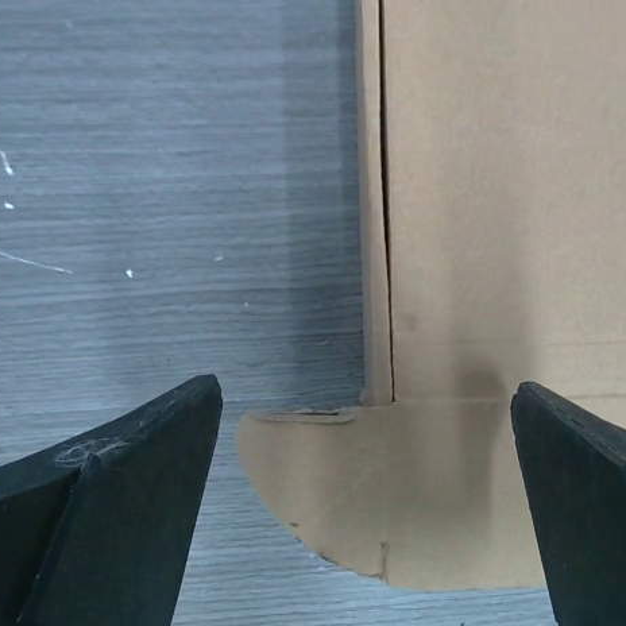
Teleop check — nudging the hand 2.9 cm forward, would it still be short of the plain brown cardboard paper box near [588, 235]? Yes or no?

yes

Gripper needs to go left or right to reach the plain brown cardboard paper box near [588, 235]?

right

